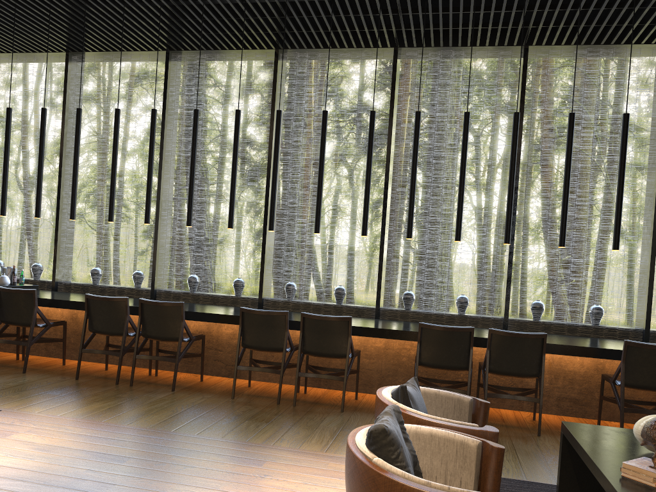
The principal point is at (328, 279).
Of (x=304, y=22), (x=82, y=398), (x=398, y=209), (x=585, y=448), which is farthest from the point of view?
(x=398, y=209)

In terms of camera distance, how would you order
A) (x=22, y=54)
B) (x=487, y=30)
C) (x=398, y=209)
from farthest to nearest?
1. (x=398, y=209)
2. (x=22, y=54)
3. (x=487, y=30)

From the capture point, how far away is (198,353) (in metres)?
5.67

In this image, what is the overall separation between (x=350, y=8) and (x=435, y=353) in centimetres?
366

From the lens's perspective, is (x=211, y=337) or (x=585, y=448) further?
(x=211, y=337)

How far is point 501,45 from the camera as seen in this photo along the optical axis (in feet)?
21.5

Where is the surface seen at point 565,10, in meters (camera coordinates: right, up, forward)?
(2.38, 2.70, 5.68)

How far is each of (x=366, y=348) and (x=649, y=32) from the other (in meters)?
4.46

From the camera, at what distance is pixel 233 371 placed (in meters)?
6.00

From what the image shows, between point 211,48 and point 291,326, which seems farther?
point 211,48

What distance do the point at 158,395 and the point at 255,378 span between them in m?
1.18

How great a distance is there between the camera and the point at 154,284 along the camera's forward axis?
7499mm

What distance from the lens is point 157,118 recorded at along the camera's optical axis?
21.7m

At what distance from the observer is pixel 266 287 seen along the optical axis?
7241 millimetres

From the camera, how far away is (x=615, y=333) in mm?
6389

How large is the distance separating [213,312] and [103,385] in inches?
48.4

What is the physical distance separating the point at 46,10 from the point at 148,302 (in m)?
3.81

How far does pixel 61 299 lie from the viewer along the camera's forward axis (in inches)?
240

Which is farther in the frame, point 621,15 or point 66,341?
point 66,341

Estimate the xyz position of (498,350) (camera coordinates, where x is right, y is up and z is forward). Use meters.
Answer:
(1.41, -0.59, 4.71)

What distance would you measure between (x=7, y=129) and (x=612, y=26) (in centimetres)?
677

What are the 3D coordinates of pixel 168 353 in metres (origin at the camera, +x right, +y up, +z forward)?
(-1.61, -0.75, 5.73)

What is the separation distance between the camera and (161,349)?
5.77m
